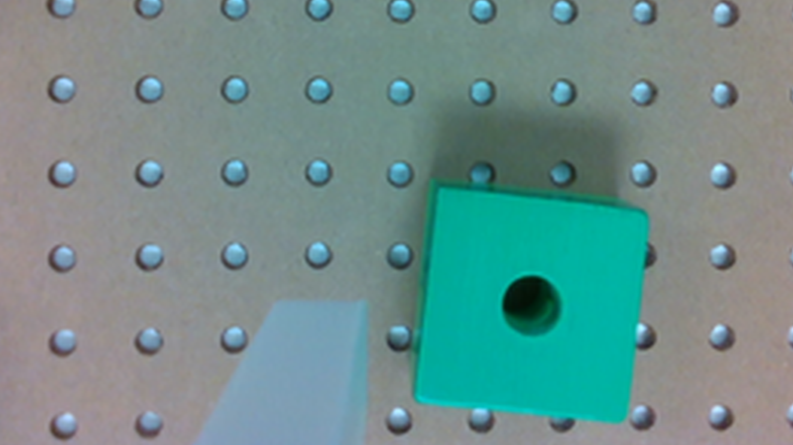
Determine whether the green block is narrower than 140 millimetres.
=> yes
